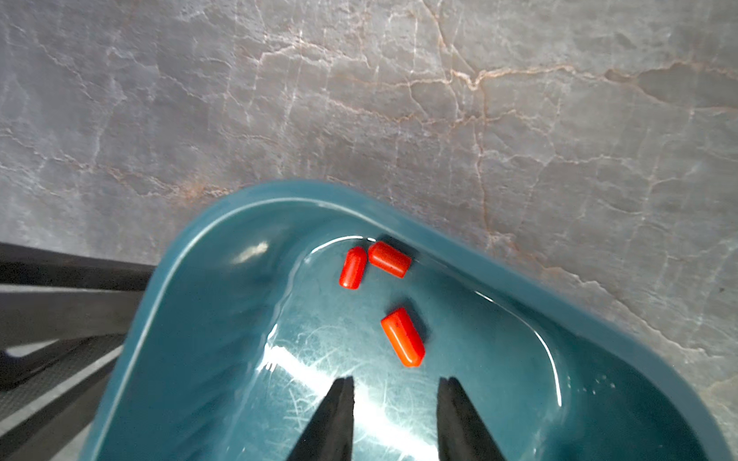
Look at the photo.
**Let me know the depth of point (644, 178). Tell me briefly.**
From the lens, point (644, 178) is about 119 mm away.

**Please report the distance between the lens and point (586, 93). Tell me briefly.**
Along the camera's viewing axis, point (586, 93) is 123 mm out.

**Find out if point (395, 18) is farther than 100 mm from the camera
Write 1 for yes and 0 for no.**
1

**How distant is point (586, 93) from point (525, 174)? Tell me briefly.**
The real-world distance between point (525, 174) and point (586, 93) is approximately 40 mm.

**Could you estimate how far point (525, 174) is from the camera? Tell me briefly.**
From the viewpoint of this photo, point (525, 174) is 130 mm away.

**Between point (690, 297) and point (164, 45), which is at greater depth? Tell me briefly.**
For point (690, 297) versus point (164, 45), the deeper object is point (164, 45).

